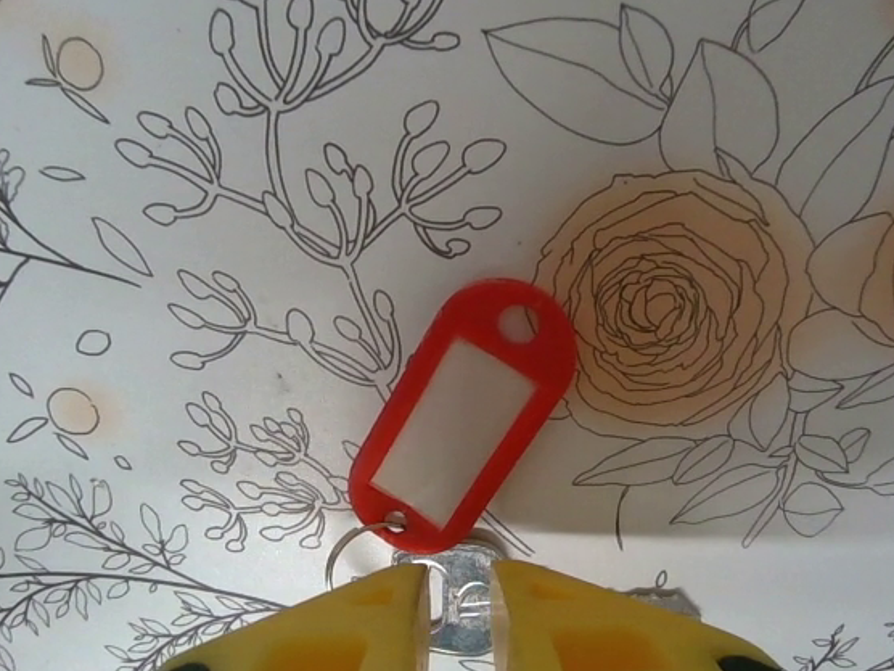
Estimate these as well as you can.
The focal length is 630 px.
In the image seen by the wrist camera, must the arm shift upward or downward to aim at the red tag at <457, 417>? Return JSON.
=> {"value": "up"}
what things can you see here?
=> there's a key with a plastic tag on a metal ring, plus the yellow gripper fingers.
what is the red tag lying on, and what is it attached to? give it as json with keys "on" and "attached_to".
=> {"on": "floral-patterned surface", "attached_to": "metal key ring"}
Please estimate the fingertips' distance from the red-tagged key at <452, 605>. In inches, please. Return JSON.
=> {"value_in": 0.8}
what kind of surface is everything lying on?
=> it's a white surface printed with line drawings of flowers, leaves and branches.
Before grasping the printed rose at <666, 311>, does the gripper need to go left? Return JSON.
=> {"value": false}
